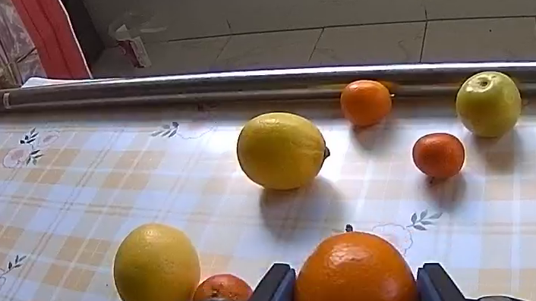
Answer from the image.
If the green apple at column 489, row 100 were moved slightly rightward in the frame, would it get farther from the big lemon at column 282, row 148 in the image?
yes
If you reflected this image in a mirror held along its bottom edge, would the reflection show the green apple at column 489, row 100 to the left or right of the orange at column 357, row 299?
right
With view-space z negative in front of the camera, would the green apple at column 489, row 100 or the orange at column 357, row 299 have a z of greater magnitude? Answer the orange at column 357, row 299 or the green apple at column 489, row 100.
the green apple
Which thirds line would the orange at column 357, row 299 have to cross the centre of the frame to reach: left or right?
left
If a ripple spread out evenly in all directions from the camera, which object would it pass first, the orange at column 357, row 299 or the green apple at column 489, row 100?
the orange
